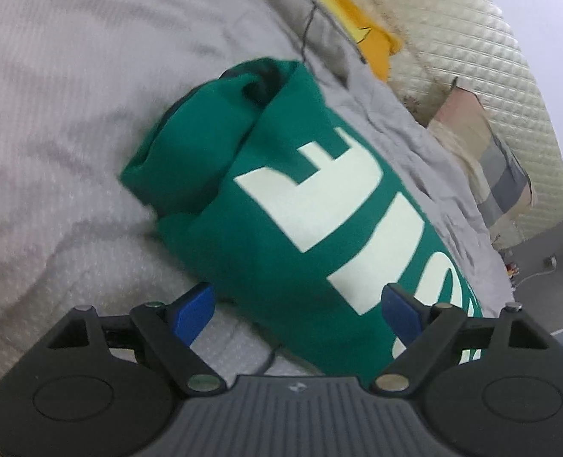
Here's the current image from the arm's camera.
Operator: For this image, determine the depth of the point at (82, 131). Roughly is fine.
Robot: 17 cm.
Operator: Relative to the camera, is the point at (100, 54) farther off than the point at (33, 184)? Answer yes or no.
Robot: Yes.
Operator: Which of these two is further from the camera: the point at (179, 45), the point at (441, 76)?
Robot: The point at (441, 76).
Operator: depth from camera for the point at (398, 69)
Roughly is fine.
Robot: 99 cm.
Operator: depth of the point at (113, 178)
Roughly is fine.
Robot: 19 cm.
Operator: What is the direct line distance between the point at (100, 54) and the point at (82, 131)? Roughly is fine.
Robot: 8 cm.
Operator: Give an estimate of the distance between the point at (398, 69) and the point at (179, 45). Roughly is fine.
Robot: 95 cm.
